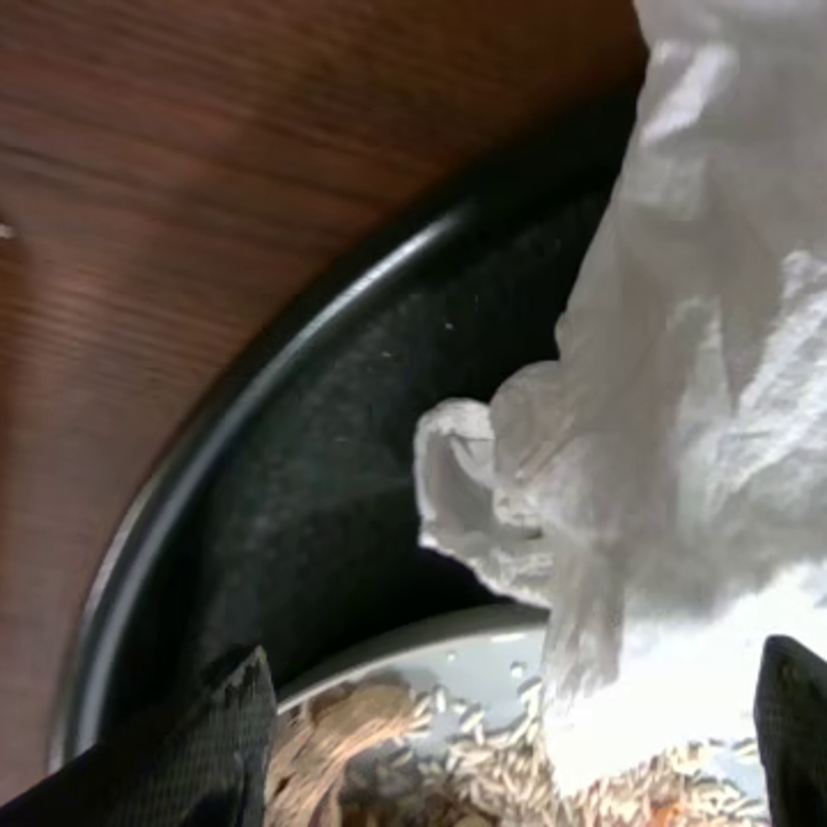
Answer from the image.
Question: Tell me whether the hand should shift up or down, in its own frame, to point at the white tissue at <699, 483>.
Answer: Up

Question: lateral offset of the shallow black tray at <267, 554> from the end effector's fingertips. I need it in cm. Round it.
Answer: 5 centimeters left

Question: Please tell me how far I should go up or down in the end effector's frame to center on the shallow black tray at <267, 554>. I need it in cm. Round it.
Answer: 2 centimeters down

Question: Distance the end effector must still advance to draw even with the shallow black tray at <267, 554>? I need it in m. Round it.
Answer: Approximately 0.05 meters

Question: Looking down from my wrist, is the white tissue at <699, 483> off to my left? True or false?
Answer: False

